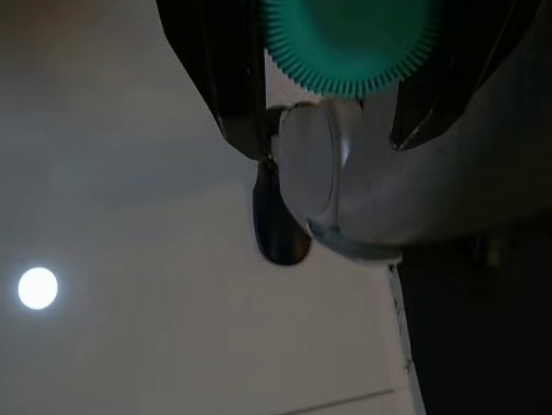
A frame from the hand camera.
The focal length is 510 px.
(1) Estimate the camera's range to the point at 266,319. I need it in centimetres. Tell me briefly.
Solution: About 61.3 cm from the camera.
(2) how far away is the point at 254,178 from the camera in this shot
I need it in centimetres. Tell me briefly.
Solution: Its depth is about 60.4 cm.
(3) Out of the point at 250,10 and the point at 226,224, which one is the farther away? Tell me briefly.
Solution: The more distant is the point at 226,224.
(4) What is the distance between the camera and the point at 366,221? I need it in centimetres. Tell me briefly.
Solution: Looks like 24.9 cm.
